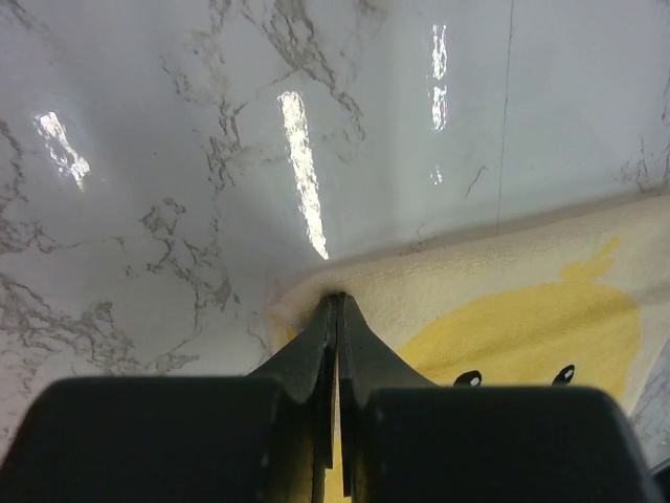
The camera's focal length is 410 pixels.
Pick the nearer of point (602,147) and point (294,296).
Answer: point (294,296)
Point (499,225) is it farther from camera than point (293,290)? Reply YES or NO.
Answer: YES
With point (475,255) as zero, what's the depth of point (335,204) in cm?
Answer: -3.2
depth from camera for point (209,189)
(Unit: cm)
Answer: 11.8
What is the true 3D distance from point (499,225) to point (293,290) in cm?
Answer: 8.9
